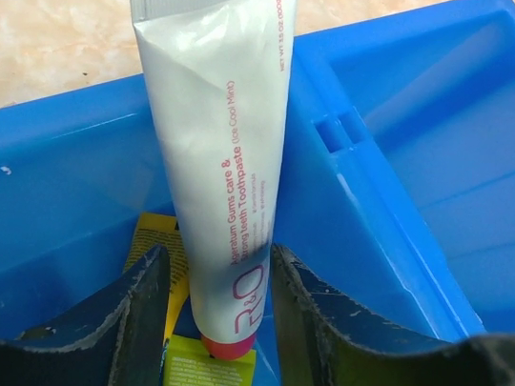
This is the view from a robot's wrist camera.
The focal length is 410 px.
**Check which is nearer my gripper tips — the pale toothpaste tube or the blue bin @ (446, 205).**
the pale toothpaste tube

